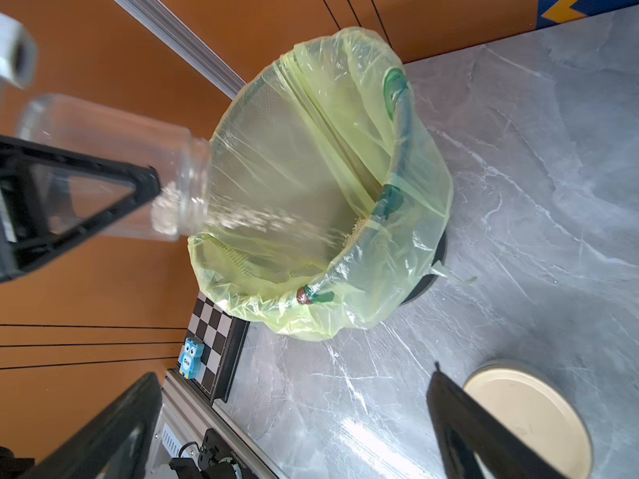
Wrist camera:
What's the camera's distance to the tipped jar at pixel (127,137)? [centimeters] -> 16.8
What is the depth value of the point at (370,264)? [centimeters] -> 17.4
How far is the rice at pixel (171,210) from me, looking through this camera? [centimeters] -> 18.6
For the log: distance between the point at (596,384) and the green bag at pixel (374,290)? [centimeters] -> 28.2
